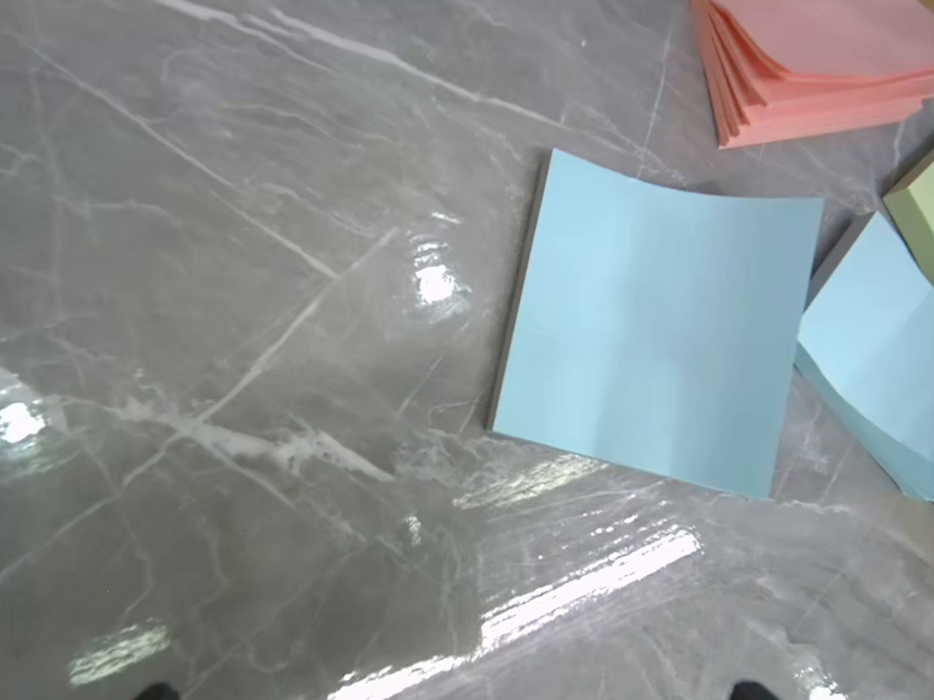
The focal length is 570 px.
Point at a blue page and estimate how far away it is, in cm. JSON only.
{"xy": [663, 283], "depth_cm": 16.5}
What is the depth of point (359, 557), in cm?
15.1
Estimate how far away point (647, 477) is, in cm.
17.3
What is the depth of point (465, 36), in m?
0.161
